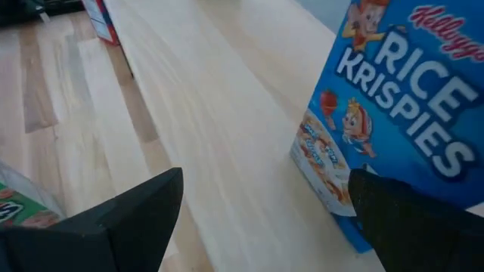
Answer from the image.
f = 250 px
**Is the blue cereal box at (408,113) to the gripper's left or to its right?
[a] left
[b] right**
[b] right

